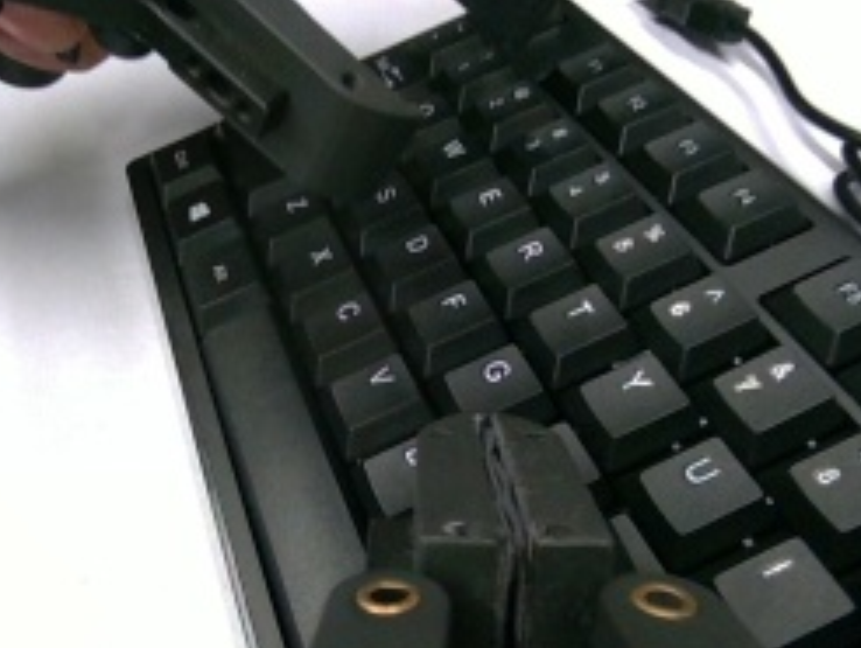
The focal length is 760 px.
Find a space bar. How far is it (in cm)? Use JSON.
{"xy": [309, 548], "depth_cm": 12.6}
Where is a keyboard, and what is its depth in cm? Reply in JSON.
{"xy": [589, 278], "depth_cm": 14.8}
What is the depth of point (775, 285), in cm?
13.6
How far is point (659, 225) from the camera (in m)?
0.145
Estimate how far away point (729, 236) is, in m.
0.140
